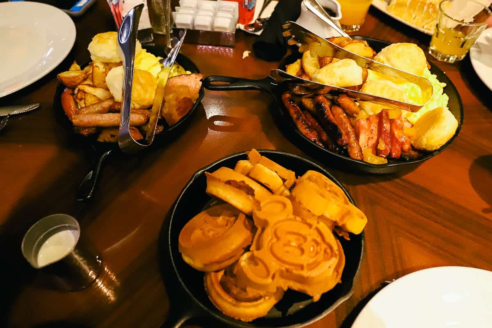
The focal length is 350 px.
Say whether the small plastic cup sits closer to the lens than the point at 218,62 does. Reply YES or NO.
YES
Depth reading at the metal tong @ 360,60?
approx. 19.8 in
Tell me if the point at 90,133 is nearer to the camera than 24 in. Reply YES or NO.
YES
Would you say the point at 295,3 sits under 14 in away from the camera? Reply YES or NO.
NO
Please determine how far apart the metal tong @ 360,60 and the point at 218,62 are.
approx. 9.4 in
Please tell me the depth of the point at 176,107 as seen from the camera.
approx. 18.2 in
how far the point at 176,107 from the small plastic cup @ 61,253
approx. 8.6 in
